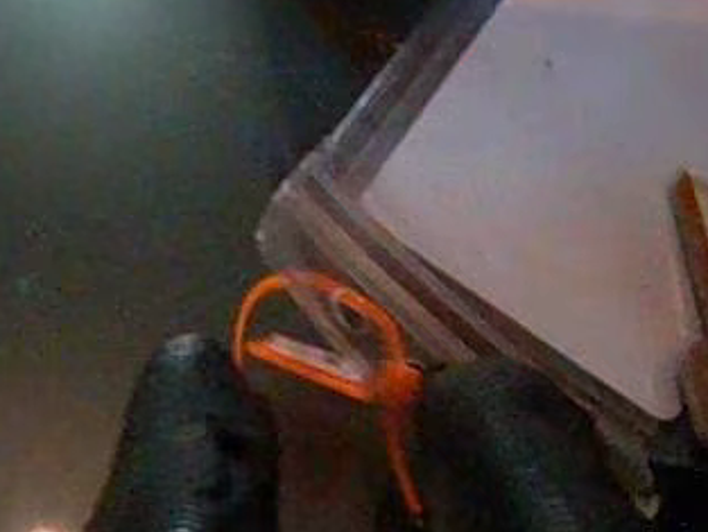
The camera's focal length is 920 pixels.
- range the point at 510,5 to the orange-tagged keys at pixel 322,358: 0.062 m
- Distance (the point at 657,399, the point at 672,93): 0.050 m
- range to the orange-tagged keys at pixel 322,358: 0.119 m
- sensor-to-point at 510,5 distance: 0.141 m
- range the point at 211,512 to the point at 704,338: 0.079 m
- the point at 211,512 camera depth: 0.067 m
- the point at 693,474 depth value: 0.113 m
- depth to the point at 672,93: 0.143 m
